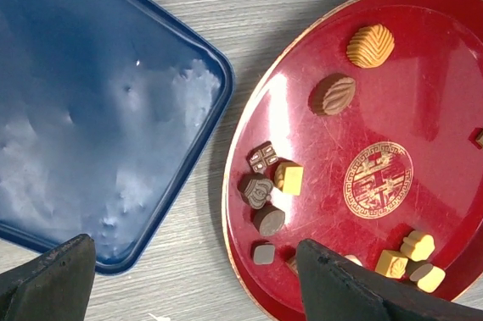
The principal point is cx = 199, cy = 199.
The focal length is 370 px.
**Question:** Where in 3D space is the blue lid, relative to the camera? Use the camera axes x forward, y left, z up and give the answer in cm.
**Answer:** (24.7, 9.7, 6.9)

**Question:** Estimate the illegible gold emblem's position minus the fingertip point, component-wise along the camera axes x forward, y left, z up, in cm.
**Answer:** (17.2, -16.0, 3.8)

